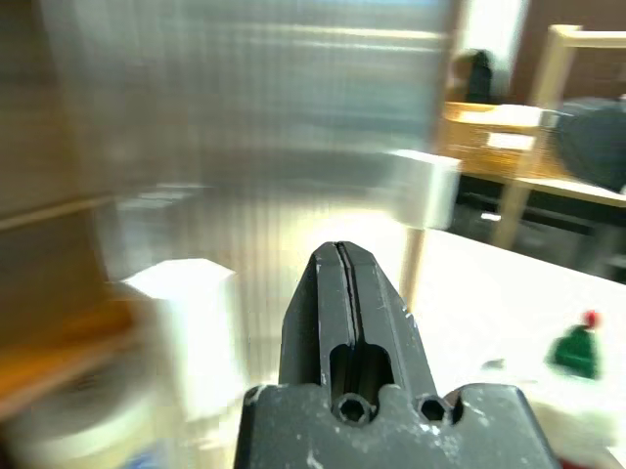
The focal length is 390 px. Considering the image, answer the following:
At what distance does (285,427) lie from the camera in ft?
0.18

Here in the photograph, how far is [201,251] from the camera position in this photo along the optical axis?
16.2 centimetres

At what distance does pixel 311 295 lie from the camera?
0.08m

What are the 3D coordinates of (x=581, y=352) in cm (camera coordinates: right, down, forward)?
(14.6, 6.4, 20.8)

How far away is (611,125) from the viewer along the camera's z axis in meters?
0.15

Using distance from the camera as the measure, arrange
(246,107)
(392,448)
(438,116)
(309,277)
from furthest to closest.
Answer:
(438,116)
(246,107)
(309,277)
(392,448)

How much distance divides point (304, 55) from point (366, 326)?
14.9 centimetres

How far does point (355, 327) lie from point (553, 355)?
7.77 inches

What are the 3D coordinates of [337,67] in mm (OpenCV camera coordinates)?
(13, -88, 201)

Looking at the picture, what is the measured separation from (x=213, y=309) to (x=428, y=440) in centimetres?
10.7

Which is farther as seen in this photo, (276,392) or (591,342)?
(591,342)

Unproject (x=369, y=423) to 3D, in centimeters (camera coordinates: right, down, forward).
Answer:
(0.8, 2.8, 5.7)

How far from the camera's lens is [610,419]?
18.9cm

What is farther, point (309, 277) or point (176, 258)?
point (176, 258)

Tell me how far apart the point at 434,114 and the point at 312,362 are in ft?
0.92

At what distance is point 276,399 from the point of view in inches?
2.35

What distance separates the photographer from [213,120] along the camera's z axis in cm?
15.3

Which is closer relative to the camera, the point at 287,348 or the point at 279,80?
the point at 287,348

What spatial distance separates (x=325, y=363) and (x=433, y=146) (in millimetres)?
282

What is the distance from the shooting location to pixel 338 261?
0.09 m

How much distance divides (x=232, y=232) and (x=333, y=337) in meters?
0.11

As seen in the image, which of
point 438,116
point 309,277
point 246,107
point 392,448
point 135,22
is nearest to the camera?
point 392,448

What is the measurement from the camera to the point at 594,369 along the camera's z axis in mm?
201
